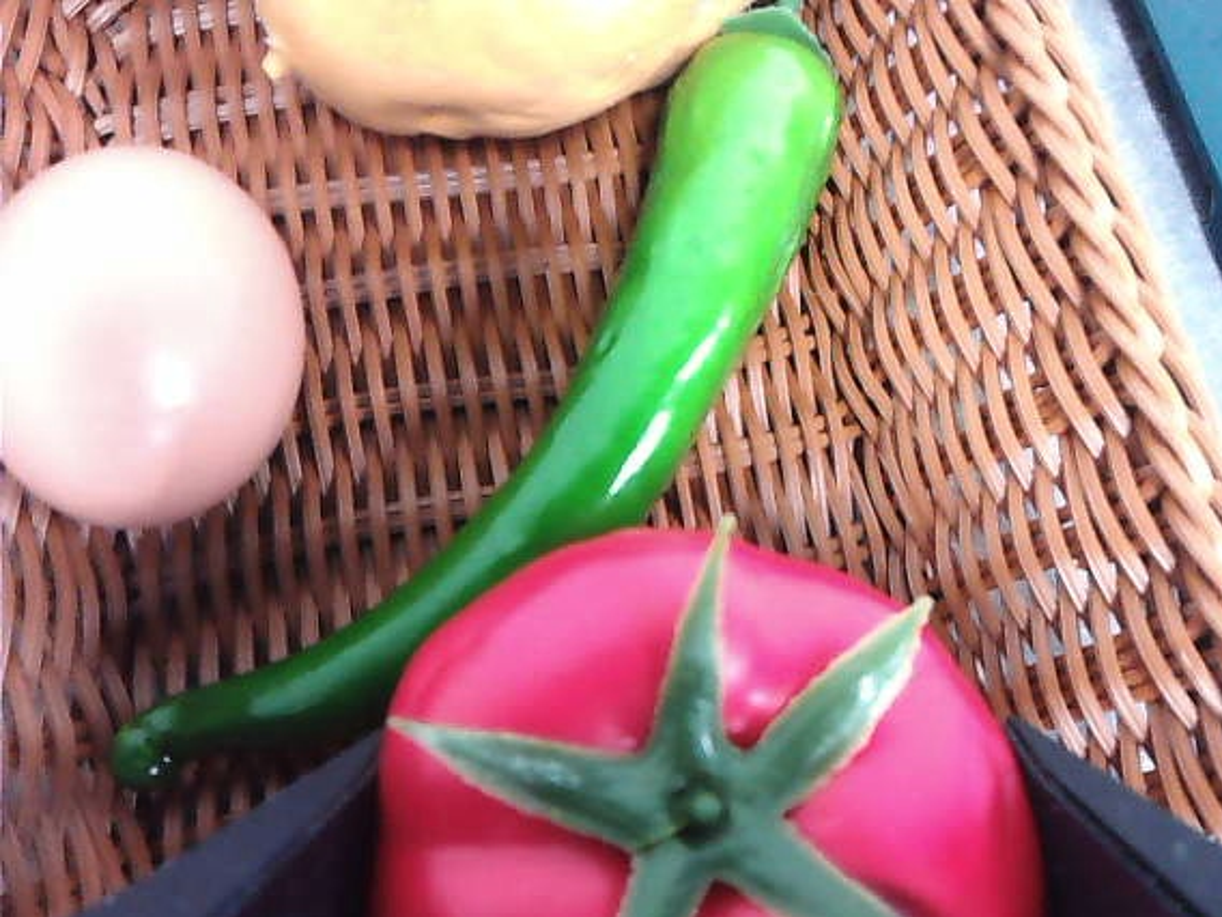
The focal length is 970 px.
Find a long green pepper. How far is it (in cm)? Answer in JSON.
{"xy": [670, 367], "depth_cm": 15.5}
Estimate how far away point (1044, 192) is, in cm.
15.2
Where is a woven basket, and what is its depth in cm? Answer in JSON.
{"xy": [969, 431], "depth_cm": 16.7}
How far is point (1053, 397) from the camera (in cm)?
15.4
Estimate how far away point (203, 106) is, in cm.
18.8
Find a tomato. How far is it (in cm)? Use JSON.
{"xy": [698, 797], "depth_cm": 9.3}
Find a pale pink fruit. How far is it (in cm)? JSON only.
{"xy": [140, 332], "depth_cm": 13.7}
